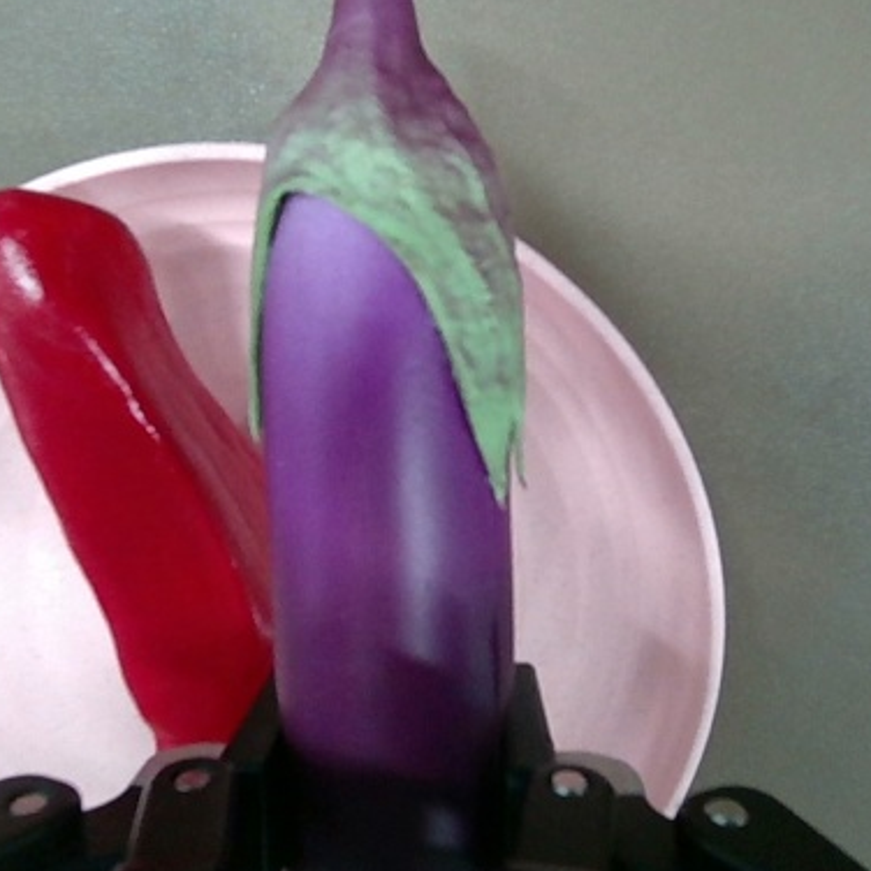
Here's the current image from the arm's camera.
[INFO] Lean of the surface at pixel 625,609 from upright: 59 degrees
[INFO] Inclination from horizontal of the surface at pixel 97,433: 15 degrees
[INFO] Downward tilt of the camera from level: 76 degrees
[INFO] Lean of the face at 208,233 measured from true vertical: 58 degrees
